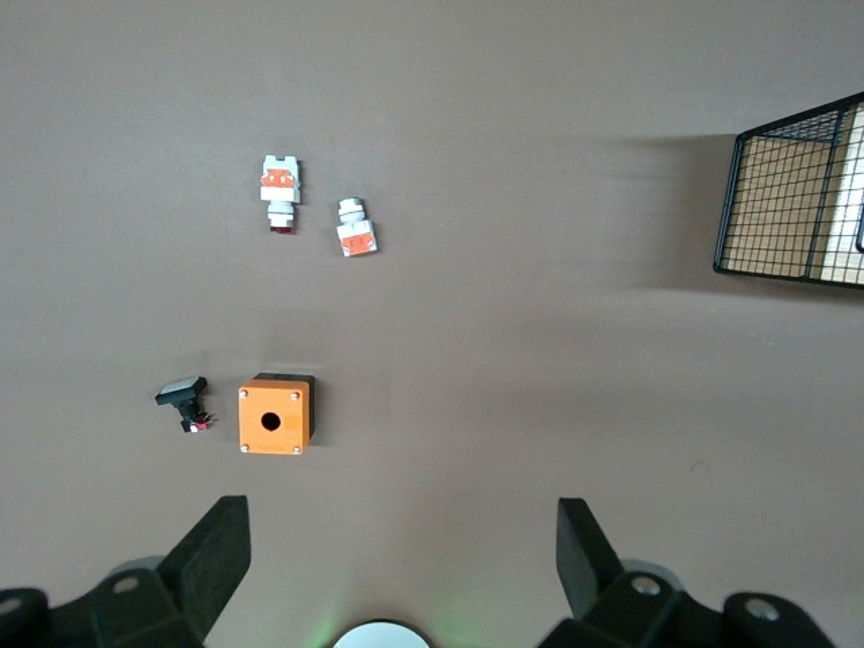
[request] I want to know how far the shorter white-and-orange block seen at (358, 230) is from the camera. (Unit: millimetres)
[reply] 584
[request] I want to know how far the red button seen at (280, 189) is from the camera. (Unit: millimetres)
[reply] 576
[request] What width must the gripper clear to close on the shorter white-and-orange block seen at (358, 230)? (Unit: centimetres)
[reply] 3.7
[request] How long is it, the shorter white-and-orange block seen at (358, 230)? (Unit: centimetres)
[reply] 6.1
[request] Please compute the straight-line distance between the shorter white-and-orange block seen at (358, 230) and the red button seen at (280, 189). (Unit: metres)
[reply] 0.096
